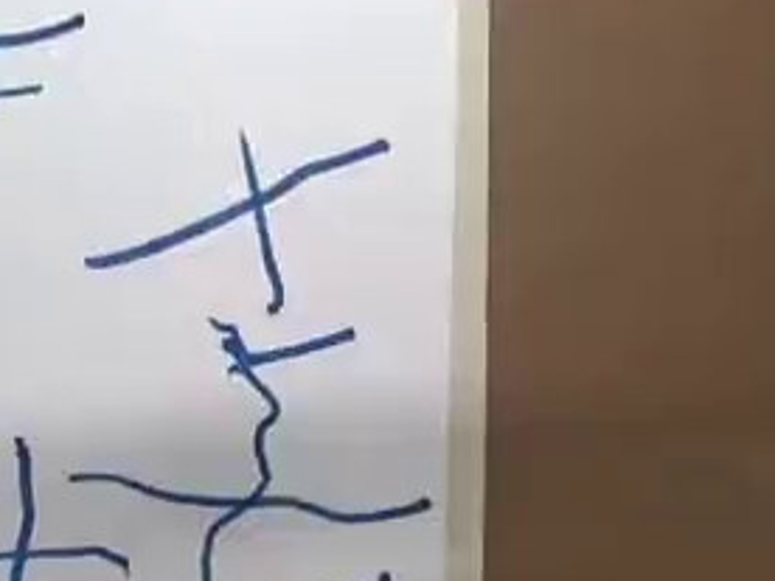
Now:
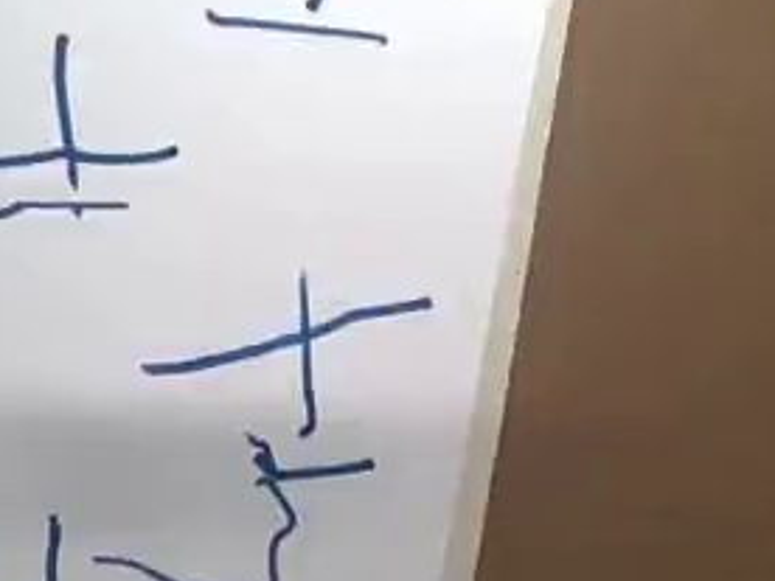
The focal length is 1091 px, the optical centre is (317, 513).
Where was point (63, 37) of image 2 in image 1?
out of view
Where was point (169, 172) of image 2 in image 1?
[79, 44]
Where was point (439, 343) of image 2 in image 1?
[405, 187]
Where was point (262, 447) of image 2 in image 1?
[229, 332]
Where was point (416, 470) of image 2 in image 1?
[402, 331]
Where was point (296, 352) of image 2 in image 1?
[250, 221]
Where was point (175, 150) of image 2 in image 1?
[81, 19]
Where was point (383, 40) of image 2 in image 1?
out of view
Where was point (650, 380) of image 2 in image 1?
[645, 196]
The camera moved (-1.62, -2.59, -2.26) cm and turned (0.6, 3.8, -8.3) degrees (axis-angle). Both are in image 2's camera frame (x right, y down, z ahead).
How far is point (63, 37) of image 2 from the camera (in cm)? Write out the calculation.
Same point in image 1: out of view, so can't triangulate
Estimated depth ≈ 23.6 cm
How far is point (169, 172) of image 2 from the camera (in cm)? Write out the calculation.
Same point in image 1: (79, 44)
Lens distortion: small
Corrected for the turn = (79, 44) rotated by (-0.6, -3.8, 8.3) degrees = (74, 16)
Parallax in y = 16 - 172 = -156 px
Pixels from centre = 16 - 513 = -497 px
Depth = (focal length * move down - pixels from centre * move ahead) / parallax = (1091 * (-2.59) - (-497) * (-2.26)) / (-156) = (-2825.69 - 1123.22) / (-156) = -3948.91 / (-156) = 25.3 cm
